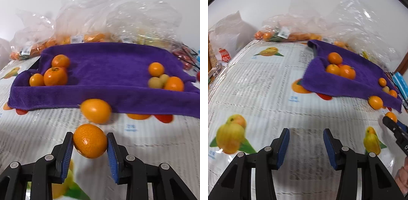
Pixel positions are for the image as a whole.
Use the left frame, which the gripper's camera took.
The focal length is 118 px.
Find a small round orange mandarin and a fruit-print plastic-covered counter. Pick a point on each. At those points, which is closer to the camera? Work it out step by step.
Small round orange mandarin: at (90, 141), depth ≈ 9.8 cm
Fruit-print plastic-covered counter: at (154, 147), depth ≈ 12.6 cm
Depths: 9.8 < 12.6
Closer to the camera: small round orange mandarin
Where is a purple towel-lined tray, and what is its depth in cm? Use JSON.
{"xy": [106, 92], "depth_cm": 15.5}
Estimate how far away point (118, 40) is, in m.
0.309
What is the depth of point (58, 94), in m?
0.168
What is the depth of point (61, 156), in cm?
7.7
